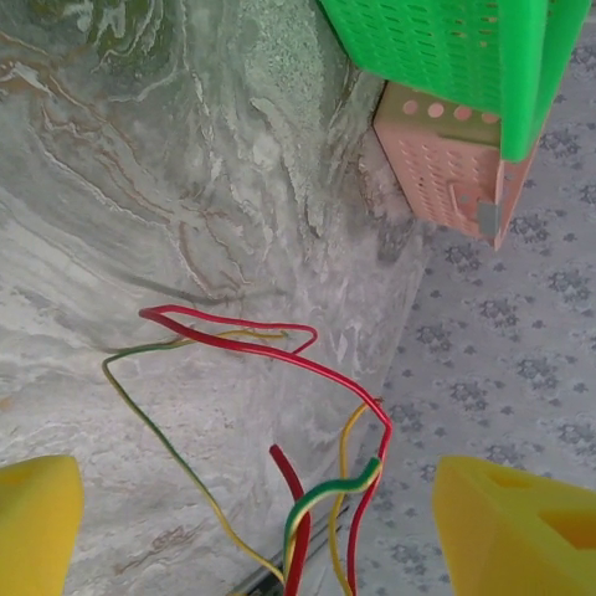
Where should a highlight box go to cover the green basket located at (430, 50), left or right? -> right
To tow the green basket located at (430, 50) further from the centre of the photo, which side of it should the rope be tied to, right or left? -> right
